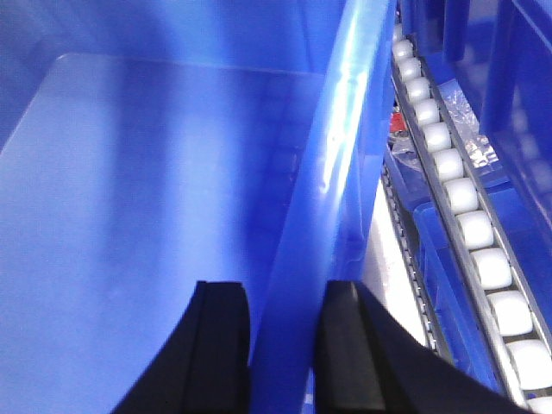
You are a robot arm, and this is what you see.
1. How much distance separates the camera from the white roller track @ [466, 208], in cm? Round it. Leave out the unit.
37
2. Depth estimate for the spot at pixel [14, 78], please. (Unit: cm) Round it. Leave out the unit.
37
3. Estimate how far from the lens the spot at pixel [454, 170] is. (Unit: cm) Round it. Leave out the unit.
39
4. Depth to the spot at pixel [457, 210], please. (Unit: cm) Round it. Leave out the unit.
38
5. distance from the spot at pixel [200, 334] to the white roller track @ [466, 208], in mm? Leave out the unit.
338
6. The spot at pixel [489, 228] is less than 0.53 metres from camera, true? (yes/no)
yes
